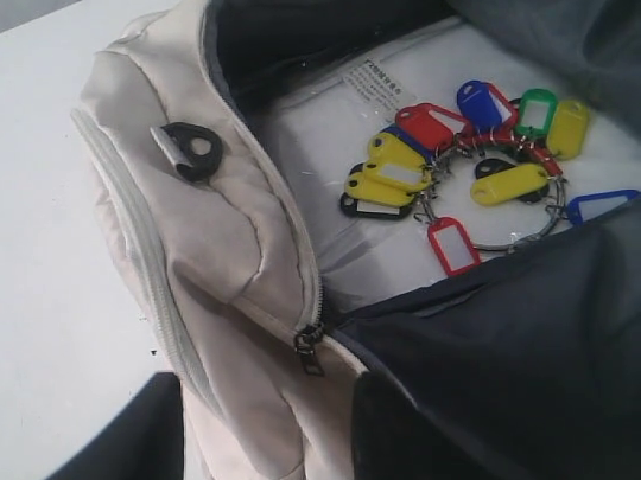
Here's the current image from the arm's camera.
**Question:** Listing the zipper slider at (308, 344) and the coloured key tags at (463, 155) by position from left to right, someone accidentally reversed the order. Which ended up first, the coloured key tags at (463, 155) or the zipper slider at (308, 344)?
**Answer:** the coloured key tags

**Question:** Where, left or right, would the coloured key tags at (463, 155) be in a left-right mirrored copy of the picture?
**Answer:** left

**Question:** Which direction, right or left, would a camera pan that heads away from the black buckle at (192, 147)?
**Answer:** right

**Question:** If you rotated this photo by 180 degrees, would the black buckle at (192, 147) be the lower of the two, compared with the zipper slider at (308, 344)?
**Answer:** yes

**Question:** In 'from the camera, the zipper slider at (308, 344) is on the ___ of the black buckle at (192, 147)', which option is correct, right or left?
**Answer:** right

